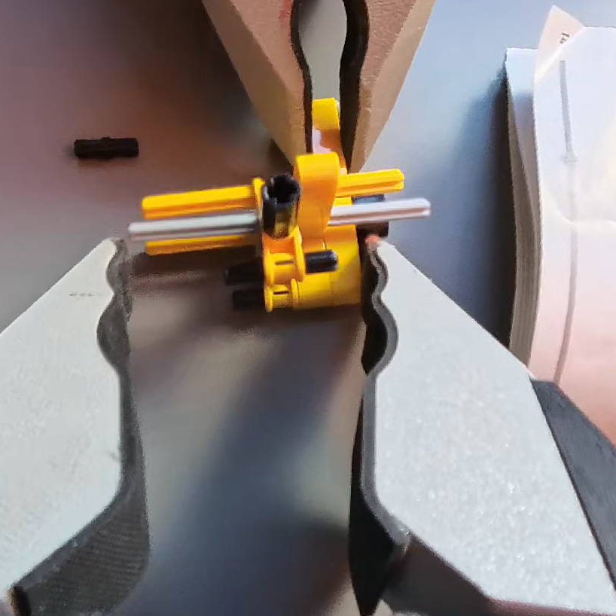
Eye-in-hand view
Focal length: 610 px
i need the depth for the loose black pin near (105, 147)
Use metres. -> 0.154 m
i need the depth for the assembly near (309, 268)
Use metres. -> 0.140 m
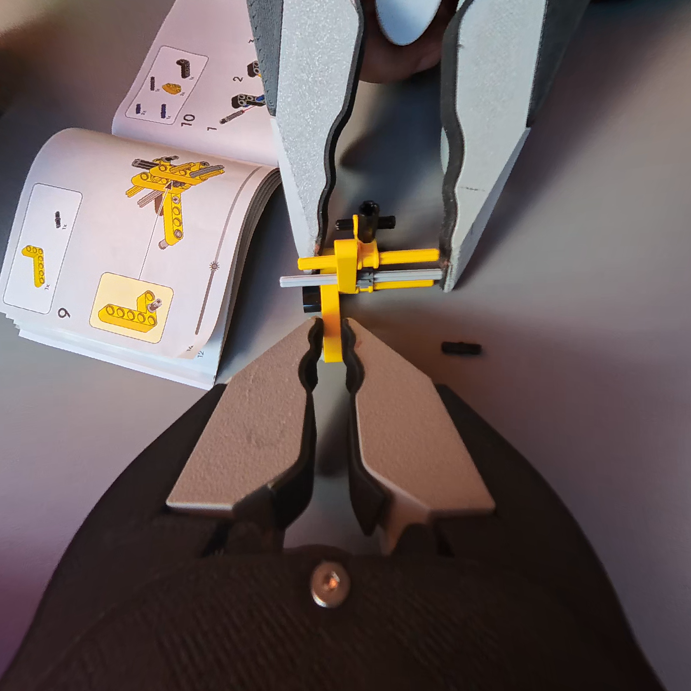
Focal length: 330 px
i need the depth for the open instruction booklet near (109, 235)
Use metres. -> 0.137 m
i need the depth for the grey table near (580, 427)
Use metres. -> 0.145 m
